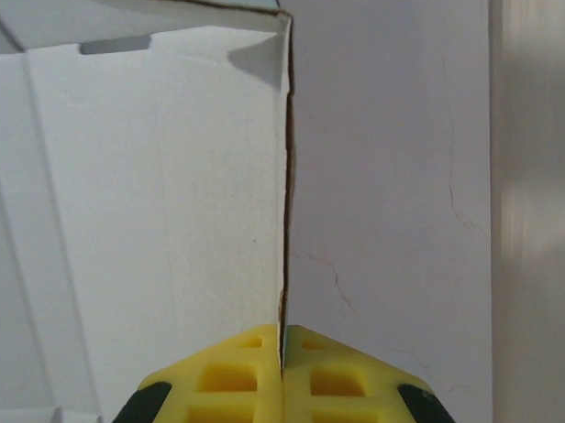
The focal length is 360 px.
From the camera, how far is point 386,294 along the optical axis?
0.389 m

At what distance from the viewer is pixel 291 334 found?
0.275 feet

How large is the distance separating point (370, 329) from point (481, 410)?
0.260m

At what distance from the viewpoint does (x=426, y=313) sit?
1.376 ft

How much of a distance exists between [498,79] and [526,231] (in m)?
0.183

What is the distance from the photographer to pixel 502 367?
19.60 inches

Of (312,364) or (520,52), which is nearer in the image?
(312,364)

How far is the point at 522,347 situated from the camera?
1.524 feet

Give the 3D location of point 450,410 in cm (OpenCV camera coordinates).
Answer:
(22.0, 26.1, 46.7)

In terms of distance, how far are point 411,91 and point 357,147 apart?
86 millimetres

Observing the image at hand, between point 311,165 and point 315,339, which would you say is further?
point 311,165

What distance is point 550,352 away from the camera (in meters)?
0.433

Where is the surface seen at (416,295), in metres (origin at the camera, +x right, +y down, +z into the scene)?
(0.152, 0.095, 0.409)

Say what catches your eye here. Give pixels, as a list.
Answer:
- white panel (151, 223)

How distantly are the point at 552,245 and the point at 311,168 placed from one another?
0.302 m

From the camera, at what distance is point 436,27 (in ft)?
1.200

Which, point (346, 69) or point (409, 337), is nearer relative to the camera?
point (346, 69)

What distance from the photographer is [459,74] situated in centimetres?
38.8
